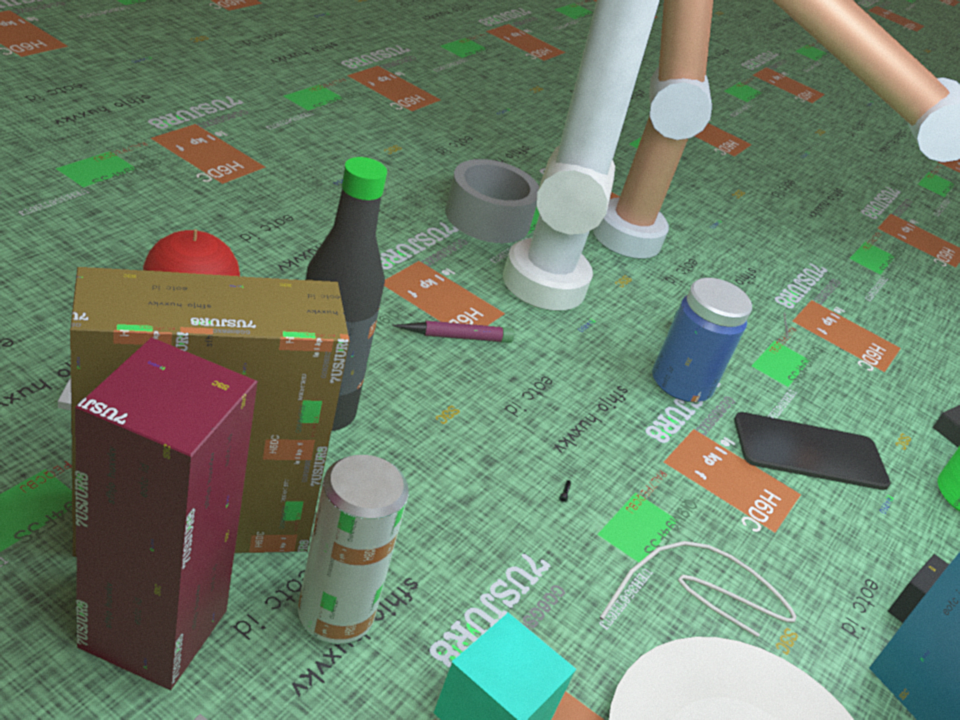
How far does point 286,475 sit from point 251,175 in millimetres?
533

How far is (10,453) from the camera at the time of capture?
30.07 inches

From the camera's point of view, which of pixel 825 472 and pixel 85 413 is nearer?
pixel 85 413

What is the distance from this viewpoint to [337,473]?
2.095 ft

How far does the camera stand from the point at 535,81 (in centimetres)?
152.0

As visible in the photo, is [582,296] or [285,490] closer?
[285,490]

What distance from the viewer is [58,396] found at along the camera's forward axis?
0.819 metres

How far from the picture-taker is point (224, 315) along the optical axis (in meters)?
0.627

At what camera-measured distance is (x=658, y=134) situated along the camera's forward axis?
3.657ft

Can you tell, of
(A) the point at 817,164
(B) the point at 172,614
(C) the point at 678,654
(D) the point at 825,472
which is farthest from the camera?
(A) the point at 817,164

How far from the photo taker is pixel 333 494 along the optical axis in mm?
627

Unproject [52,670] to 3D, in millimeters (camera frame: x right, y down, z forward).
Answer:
(-263, 191, 641)

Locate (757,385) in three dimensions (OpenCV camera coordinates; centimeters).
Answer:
(28.0, 2.6, 105.4)

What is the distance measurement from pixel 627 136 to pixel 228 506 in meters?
0.987

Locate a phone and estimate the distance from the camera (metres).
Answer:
[810, 451], 0.976 metres

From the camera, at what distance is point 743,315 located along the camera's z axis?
3.094 ft

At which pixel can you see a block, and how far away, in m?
(505, 677), 0.645 m

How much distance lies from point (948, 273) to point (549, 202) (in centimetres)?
64.3

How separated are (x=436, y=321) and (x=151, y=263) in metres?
0.263
